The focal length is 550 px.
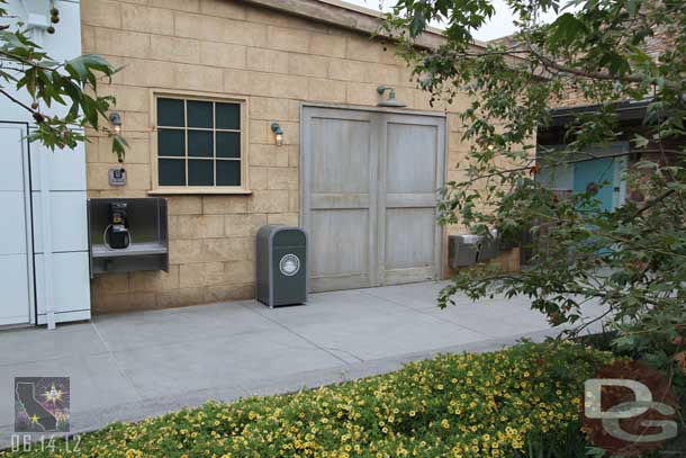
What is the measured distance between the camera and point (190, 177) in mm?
6457

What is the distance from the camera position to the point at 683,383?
3053 mm

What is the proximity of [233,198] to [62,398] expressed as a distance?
11.9 ft

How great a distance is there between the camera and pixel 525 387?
3480mm

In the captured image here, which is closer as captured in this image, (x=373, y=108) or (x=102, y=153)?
(x=102, y=153)

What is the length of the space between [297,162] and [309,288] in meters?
1.65

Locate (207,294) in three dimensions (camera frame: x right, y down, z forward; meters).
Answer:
(-1.64, 0.79, 6.66)

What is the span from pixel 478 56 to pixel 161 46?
371cm

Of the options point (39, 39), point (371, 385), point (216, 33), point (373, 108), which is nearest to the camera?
point (371, 385)

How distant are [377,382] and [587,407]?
4.45ft

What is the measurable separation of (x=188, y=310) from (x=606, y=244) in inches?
199

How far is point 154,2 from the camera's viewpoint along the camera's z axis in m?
6.04

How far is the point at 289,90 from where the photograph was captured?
691 cm

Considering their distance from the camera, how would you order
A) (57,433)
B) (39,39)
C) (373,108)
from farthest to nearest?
(373,108) → (39,39) → (57,433)

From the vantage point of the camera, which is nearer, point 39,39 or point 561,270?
point 561,270

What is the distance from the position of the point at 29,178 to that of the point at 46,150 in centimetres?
32

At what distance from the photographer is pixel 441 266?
8.33 m

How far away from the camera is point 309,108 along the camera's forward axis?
23.3 ft

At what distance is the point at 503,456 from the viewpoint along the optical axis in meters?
2.82

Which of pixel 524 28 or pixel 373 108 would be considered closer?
pixel 524 28

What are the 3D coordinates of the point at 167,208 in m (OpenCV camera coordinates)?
(-1.97, -0.23, 6.18)

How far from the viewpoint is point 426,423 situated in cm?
319

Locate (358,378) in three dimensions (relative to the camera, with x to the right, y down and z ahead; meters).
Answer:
(0.11, 1.12, 4.13)
